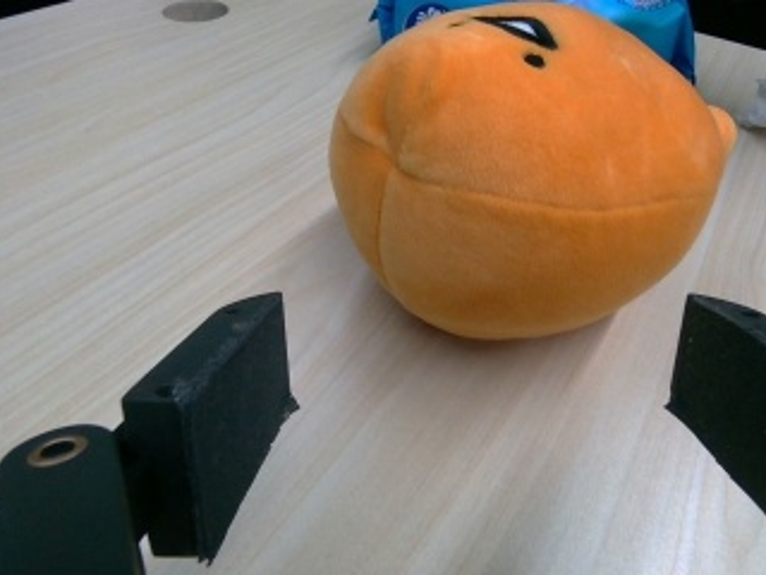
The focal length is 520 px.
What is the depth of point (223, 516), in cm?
7.2
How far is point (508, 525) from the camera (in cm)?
15.7
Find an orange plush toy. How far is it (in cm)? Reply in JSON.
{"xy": [532, 149], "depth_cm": 13.2}
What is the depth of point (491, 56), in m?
0.135
